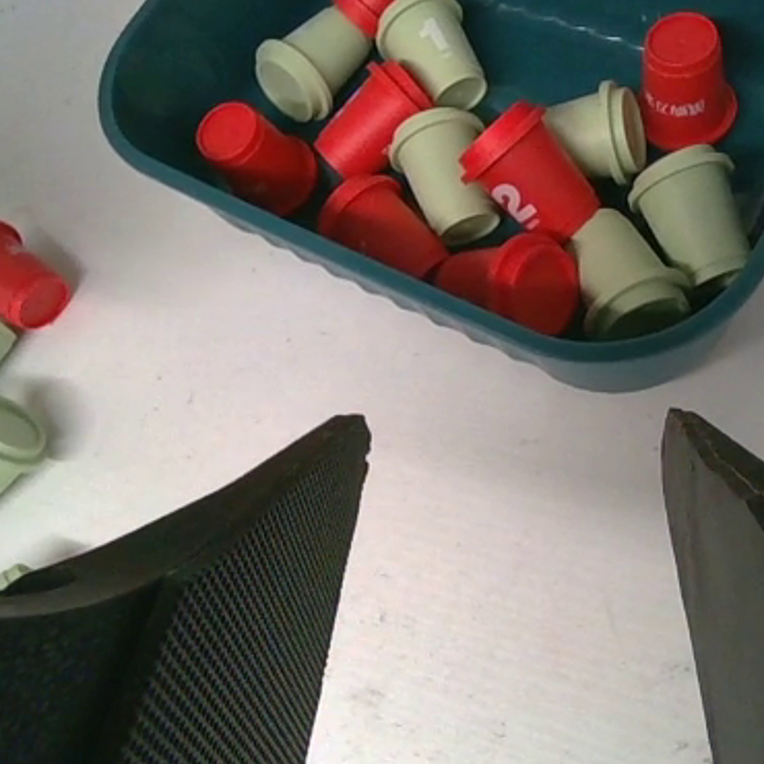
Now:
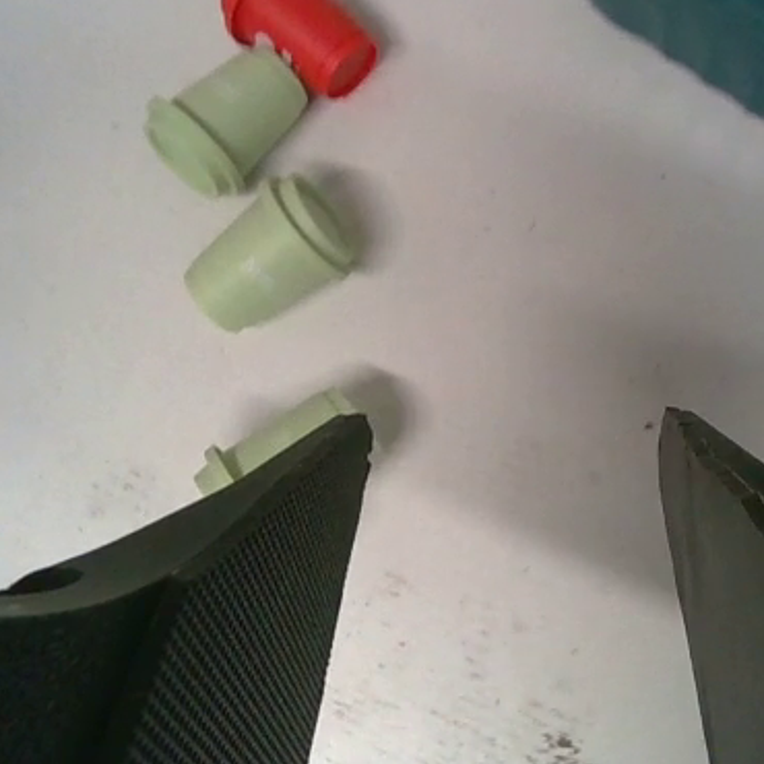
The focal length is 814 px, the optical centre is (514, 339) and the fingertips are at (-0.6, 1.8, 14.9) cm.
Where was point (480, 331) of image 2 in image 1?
[149, 492]
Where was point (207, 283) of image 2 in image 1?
out of view
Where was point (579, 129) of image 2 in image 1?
[222, 313]
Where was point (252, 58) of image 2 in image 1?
out of view
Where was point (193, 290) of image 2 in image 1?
out of view
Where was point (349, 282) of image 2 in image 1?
[50, 470]
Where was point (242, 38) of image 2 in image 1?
out of view
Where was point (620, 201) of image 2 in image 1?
[254, 365]
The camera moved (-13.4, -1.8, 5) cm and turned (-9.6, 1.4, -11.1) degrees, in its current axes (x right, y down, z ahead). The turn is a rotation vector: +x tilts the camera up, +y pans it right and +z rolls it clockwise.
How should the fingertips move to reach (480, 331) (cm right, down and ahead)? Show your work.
Match in image 1: (149, 492)
Lens distortion: small
Without the rotation = (149, 492) rotated by (9.6, -1.4, 11.1) degrees = (119, 281)
Disparity in x = 119 − 480 = -361 px
Pixels from centre = 119 − 514 = -395 px
Depth = (focal length × move right − pixels from centre × move ahead) / disparity = (814 × (-13.4) − (-395) × 5) / (-361) = (-10907.6 − (-1975)) / (-361) = -8932.6 / (-361) = 24.7 cm
Right of the camera = (x − centre x) × depth / focal length = (480 − 514) × 24.7 / 814 = -1.0 cm
Down from the camera = (y − centre y) × depth / focal length = (331 − 339) × 24.7 / 814 = -0.2 cm
Offset = (right, down, depth) − fingertips = (-1.0, -0.2, 24.7) − (-0.6, 1.8, 14.9) = (-0.4, -2.0, 9.8) cm
Between the fingers? no
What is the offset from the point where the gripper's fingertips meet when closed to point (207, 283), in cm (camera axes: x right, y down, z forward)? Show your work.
Match in image 1: out of view, so can't triangulate
Depth by eye ≈ 23.2 cm
Right of the camera = (x − centre x) × depth / focal length = (207 − 514) × 23.2 / 814 = -8.7 cm
Down from the camera = (y − centre y) × depth / focal length = (283 − 339) × 23.2 / 814 = -1.6 cm
Offset = (right, down, depth) − fingertips = (-8.7, -1.6, 23.2) − (-0.6, 1.8, 14.9) = (-8.1, -3.4, 8.3) cm
Between the fingers? no
